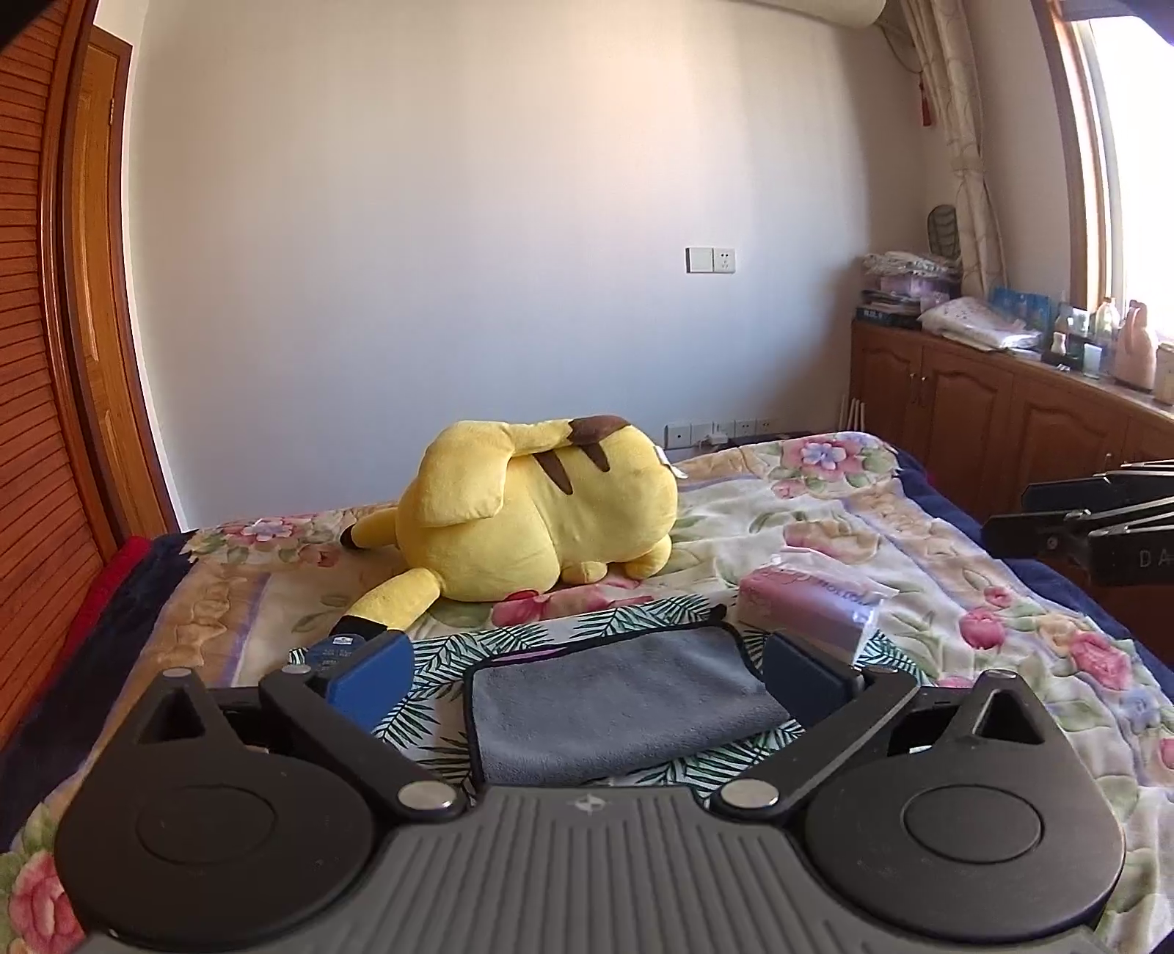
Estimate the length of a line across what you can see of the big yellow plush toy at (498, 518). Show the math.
Real span ≈ 22.7 cm
Opposite edges: (477, 421), (514, 592)
Span in pixels = √((514 − 477)² + (592 − 421)²) = 175 px
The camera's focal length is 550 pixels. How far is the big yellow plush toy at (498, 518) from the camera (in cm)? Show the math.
Depth = focal length × real span ÷ span in pixels = 550 × 22.7 ÷ 175 = 71.3 cm
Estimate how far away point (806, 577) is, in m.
0.58
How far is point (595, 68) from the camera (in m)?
1.28
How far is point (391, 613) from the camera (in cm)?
60.4
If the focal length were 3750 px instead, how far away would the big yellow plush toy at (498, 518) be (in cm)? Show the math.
Depth = focal length × real span ÷ span in pixels = 3750 × 22.7 ÷ 175 = 486.4 cm
